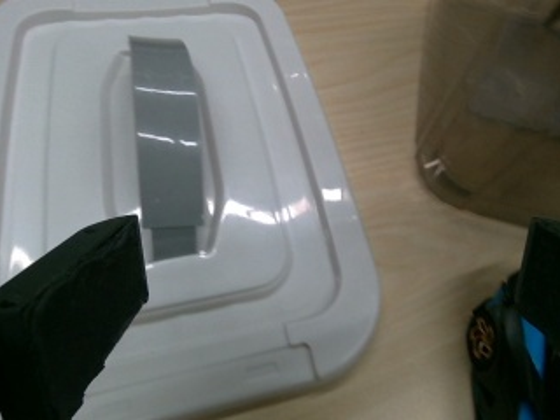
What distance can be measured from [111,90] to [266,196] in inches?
4.17

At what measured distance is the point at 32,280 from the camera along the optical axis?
0.211 feet

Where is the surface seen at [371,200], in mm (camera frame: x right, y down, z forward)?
(48, -5, 195)

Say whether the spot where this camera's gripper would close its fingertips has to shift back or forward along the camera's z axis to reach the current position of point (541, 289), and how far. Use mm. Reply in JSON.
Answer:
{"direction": "back", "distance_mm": 33}

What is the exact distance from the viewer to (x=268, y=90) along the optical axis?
220 mm

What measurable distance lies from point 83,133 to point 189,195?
84mm

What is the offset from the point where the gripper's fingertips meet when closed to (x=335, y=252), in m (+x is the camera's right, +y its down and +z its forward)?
(0.011, 0.013, 0.066)

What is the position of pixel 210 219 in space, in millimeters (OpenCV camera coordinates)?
(-32, 5, 181)

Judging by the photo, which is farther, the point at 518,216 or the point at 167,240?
the point at 518,216

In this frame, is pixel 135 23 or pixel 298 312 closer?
pixel 298 312

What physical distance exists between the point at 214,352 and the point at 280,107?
0.438 ft

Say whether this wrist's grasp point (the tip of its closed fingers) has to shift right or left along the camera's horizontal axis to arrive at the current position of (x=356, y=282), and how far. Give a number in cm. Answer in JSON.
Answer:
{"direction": "right", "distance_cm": 2.0}

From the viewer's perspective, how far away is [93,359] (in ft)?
0.234

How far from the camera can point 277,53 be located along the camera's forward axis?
0.227 m

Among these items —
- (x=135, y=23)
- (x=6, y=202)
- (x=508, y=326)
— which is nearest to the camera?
(x=508, y=326)

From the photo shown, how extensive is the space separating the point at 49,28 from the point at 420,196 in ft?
0.768

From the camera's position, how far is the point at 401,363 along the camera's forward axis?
0.159m

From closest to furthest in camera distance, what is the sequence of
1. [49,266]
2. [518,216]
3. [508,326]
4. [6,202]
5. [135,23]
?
[49,266], [508,326], [6,202], [518,216], [135,23]

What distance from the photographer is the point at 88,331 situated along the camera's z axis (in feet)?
0.229

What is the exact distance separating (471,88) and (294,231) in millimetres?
156

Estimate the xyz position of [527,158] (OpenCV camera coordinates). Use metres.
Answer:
(0.147, -0.031, 0.217)

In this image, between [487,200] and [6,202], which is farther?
[487,200]

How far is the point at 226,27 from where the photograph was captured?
24.2 cm

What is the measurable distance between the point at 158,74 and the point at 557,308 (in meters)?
0.157

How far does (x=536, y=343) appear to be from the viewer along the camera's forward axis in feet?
0.442

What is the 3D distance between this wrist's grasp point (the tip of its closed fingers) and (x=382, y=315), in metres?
0.075

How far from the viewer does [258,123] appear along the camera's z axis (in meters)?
0.210
